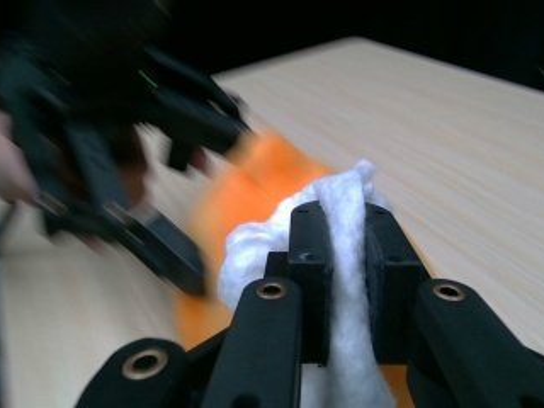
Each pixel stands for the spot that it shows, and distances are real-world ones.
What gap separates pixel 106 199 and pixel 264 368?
11.4 centimetres

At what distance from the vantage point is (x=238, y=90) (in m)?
0.538

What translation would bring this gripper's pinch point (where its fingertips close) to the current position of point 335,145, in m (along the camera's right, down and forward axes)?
(0.052, -0.070, 0.283)

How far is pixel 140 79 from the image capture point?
0.583 feet

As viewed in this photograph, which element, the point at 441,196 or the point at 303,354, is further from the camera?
the point at 441,196

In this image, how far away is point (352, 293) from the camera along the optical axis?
8.2 centimetres

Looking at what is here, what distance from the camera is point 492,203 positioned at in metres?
0.297

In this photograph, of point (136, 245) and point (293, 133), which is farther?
point (293, 133)

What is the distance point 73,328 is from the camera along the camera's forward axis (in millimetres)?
248

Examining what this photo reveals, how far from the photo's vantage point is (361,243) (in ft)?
0.294

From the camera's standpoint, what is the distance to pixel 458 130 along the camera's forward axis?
39.5cm

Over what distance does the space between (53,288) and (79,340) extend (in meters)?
0.058

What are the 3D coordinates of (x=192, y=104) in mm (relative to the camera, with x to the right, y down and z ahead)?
(-39, -50, 189)

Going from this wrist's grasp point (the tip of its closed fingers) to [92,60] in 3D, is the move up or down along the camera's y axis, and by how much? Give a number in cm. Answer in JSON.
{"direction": "up", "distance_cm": 6.4}

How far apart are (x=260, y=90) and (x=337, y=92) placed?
0.359 ft

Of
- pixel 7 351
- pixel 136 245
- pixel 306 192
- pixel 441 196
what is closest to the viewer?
pixel 306 192

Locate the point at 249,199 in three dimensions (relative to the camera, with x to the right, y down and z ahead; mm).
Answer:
(-7, -1, 122)

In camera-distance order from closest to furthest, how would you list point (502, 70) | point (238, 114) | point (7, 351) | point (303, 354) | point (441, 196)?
point (303, 354), point (238, 114), point (7, 351), point (441, 196), point (502, 70)

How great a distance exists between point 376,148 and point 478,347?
349 mm

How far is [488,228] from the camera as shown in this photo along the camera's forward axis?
10.82 inches

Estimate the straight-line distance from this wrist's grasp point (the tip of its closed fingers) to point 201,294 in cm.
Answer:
6.1

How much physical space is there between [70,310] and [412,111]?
0.401 metres

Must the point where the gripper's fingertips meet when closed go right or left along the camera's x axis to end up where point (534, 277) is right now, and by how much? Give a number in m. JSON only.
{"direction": "right", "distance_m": 0.160}

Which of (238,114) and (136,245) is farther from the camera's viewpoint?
(238,114)

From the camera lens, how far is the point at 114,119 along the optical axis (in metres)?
0.173

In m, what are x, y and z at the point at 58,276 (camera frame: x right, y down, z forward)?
(-0.158, 0.054, 0.286)

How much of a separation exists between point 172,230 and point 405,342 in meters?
0.100
